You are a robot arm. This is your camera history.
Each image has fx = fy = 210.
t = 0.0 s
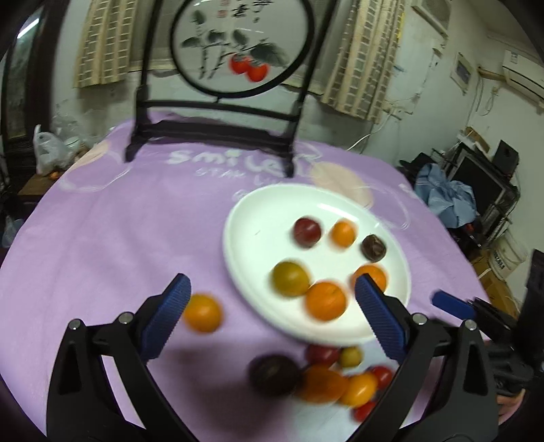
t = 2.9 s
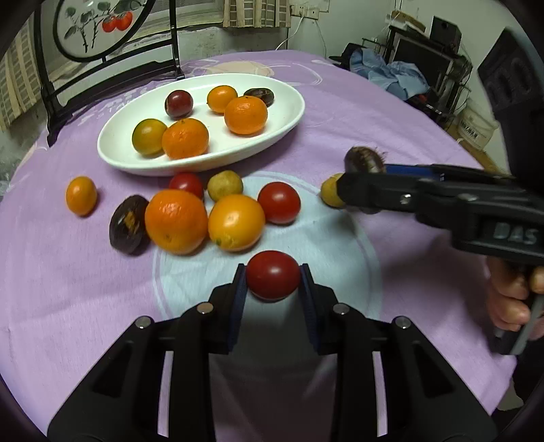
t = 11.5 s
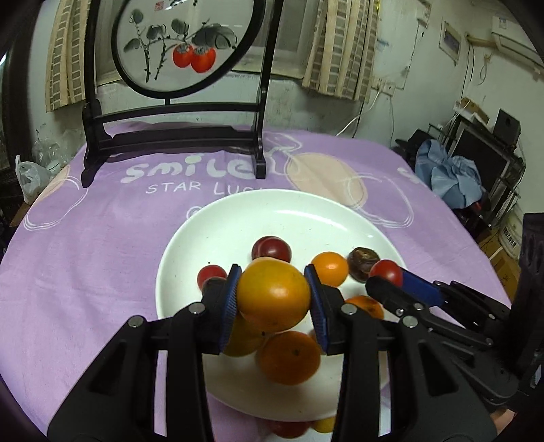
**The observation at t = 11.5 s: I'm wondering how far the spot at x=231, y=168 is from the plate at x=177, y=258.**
8.2in

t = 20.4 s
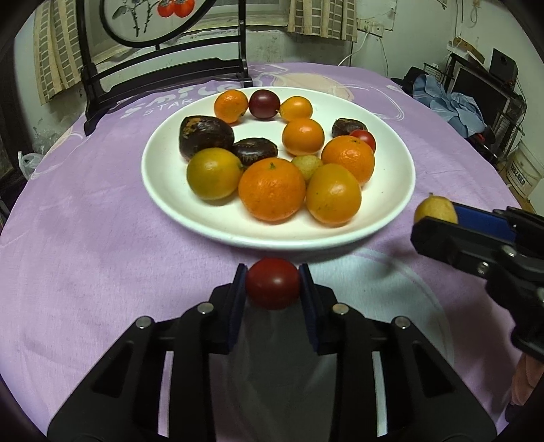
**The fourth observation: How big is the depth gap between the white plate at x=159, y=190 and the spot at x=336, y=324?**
By about 2.3in.

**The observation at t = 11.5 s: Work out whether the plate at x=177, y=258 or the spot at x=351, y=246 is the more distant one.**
The spot at x=351, y=246 is farther.

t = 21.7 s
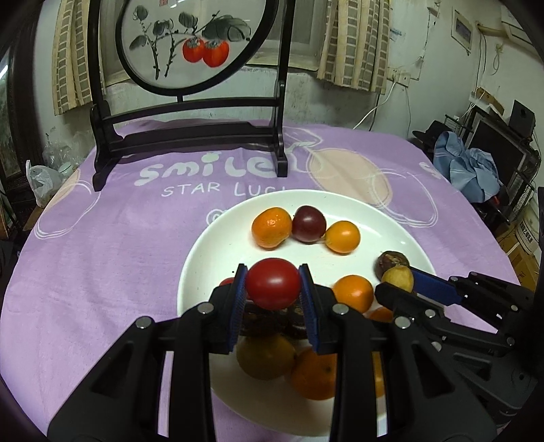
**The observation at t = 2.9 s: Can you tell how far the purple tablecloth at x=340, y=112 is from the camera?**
About 10.8in from the camera.

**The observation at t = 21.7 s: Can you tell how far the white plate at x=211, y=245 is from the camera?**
It's roughly 7.6in from the lens.

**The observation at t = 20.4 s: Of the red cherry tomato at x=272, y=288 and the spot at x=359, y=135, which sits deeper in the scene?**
That's the spot at x=359, y=135.

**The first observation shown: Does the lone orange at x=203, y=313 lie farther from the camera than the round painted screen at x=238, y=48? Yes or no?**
no

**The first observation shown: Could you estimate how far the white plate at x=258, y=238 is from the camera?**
I'd estimate 10.5in.

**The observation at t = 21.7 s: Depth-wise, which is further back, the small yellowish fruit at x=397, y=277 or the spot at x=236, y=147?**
The spot at x=236, y=147 sits farther back.

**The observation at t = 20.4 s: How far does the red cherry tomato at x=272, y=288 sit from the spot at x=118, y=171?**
The distance is about 8.4in.

